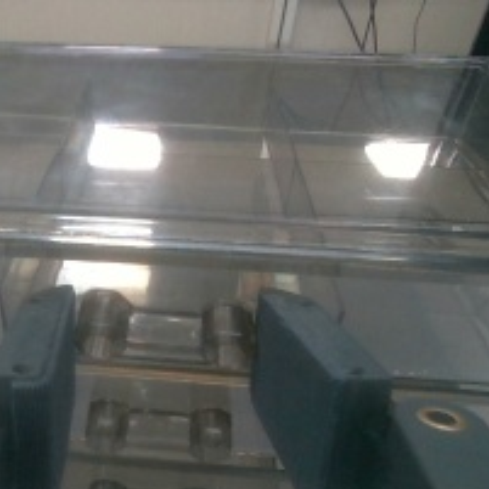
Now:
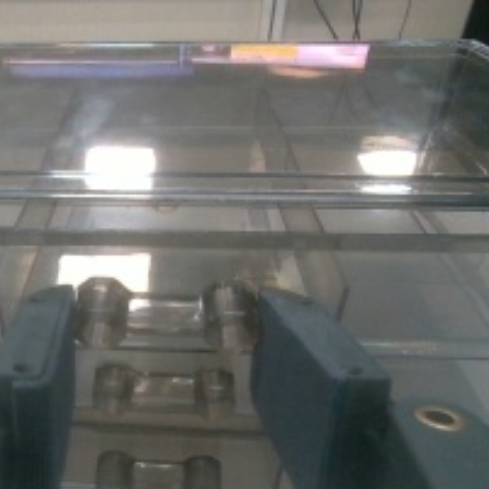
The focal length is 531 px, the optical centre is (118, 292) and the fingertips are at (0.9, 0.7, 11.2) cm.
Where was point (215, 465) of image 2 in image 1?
out of view
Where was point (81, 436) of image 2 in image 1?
[73, 466]
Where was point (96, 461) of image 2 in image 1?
out of view
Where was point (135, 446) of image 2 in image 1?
[128, 477]
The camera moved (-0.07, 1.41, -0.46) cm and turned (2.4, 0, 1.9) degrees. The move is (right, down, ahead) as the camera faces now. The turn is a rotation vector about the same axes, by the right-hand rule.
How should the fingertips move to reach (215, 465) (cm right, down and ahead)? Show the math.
In image 1: out of view, so can't triangulate
Depth by eye: about 15.0 cm
Right of the camera = (x - centre x) * depth / focal length = (215 - 118) * 15.0 / 531 = 2.7 cm
Down from the camera = (y - centre y) * depth / focal length = (465 - 292) * 15.0 / 531 = 4.9 cm
Offset = (right, down, depth) - fingertips = (2.7, 4.9, 15.0) - (0.9, 0.7, 11.2) = (1.8, 4.2, 3.8) cm
Would closing now pinch that exact spot? no
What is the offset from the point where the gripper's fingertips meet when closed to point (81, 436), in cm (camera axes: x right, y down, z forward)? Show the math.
In image 1: (73, 466)
Lens distortion: small
Corrected for the turn = (73, 466) rotated by (-2.4, 0, -1.9) degrees = (79, 492)
Shift in y = 492 - 436 = 56 px
Pixels from centre = 492 - 292 = 200 px
Depth = (focal length * move down - pixels from centre * move ahead) / shift = (531 * 1.41 - 200 * (-0.46)) / 56 = (748.71 - (-92)) / 56 = 840.71 / 56 = 15.0 cm
Right of the camera = (x - centre x) * depth / focal length = (81 - 118) * 15.0 / 531 = -1.0 cm
Down from the camera = (y - centre y) * depth / focal length = (436 - 292) * 15.0 / 531 = 4.1 cm
Offset = (right, down, depth) - fingertips = (-1.0, 4.1, 15.0) - (0.9, 0.7, 11.2) = (-1.9, 3.4, 3.8) cm
Would closing now pinch that exact spot? no
